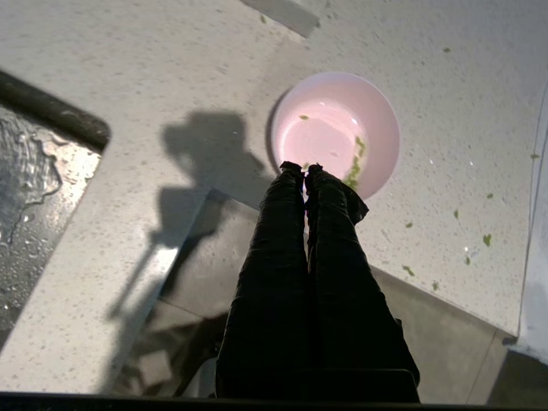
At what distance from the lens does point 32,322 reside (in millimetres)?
303

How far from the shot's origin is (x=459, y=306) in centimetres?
39.8

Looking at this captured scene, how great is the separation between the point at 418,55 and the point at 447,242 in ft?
0.656

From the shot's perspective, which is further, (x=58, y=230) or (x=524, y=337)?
(x=524, y=337)

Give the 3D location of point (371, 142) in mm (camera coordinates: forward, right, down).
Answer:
(375, 97, -63)

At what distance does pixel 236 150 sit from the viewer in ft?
1.142

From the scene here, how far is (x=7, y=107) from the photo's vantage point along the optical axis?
307 millimetres

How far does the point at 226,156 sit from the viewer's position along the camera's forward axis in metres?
0.346

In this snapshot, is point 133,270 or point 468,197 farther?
point 468,197

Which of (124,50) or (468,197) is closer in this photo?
(124,50)

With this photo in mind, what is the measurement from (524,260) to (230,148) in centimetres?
34.8

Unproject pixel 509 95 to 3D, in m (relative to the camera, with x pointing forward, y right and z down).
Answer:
(0.420, 0.262, -0.122)

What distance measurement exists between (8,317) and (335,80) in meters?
0.358

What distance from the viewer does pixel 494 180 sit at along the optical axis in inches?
16.25

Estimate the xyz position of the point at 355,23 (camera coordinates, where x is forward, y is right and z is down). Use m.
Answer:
(0.381, 0.082, -0.184)

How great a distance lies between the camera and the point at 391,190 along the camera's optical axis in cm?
38.4

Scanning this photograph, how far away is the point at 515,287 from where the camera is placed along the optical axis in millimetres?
416

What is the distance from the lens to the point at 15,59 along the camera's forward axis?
0.306 metres

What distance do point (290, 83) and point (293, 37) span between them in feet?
0.149

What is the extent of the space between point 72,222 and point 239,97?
0.185m

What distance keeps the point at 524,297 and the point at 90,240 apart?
45.0cm
